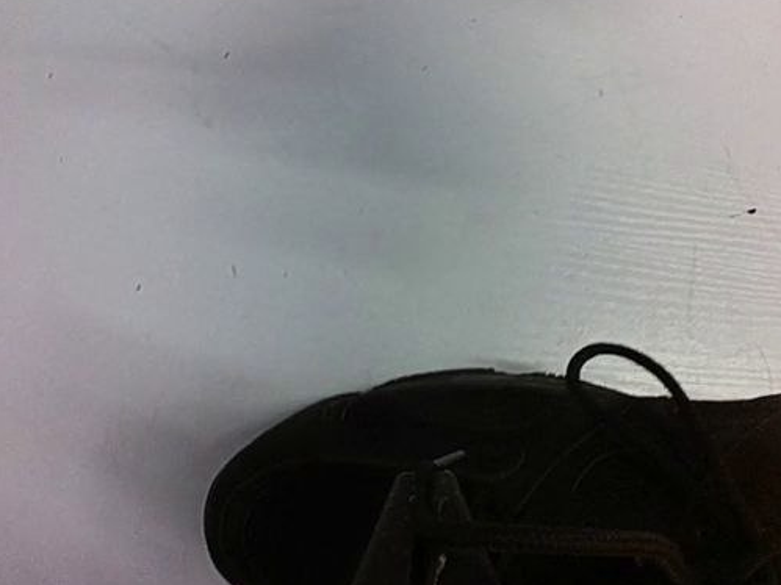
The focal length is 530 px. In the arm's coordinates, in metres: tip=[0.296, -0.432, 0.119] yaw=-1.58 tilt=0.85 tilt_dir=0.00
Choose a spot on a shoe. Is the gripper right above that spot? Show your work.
Shoe: pixel (581, 493)
Going straight down, the gripper lands at: (436, 461)
Offset right in the image ≈ 0.038 m
Offset up in the image ≈ -0.007 m
Image right, in the arm's axes = (cos(yaw), sin(yaw)) = (cos(-1.58), sin(-1.58)) = (-0.009, -1.000)
Image up, in the arm's axes = (-sin(yaw), cos(yaw)) = (1.000, -0.009)
Move = offset right × image right + offset up × image up = 0.038 × (-0.009, -1.000) + (-0.007) × (1.000, -0.009) = (-0.007, -0.038) m
New position = tip + move = (0.296, -0.432) + (-0.007, -0.038) = (0.289, -0.470) m
Length of the move = √((-0.007)² + (-0.038)²) = 0.039 m
Lined up (within 0.02 m)? 0.039 ≥ 0.02, so no
